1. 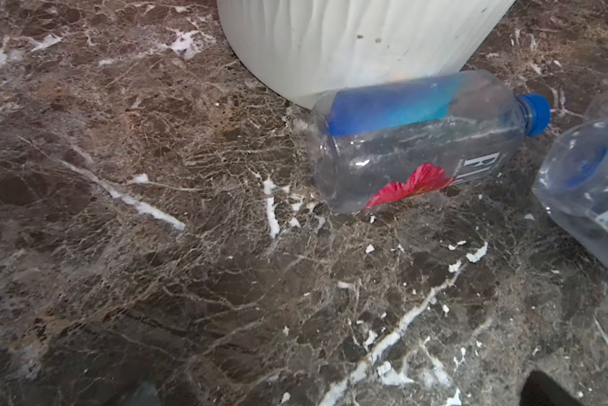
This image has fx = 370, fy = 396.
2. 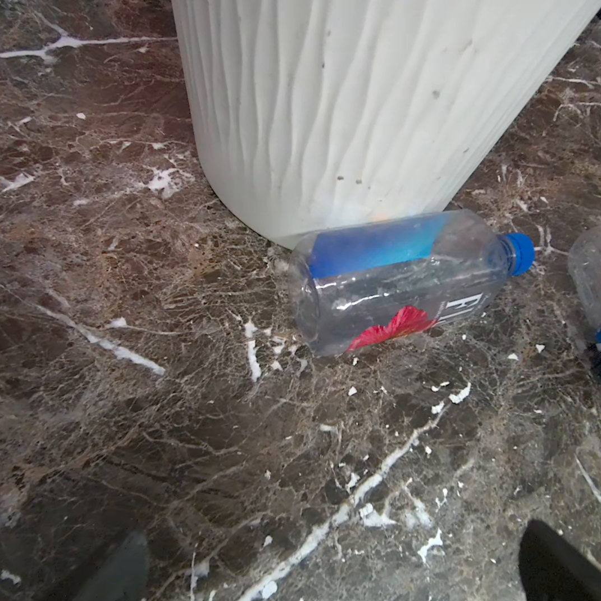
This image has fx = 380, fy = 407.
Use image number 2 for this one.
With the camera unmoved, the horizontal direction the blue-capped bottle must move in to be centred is left.
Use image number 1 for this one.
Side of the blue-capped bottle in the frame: right.
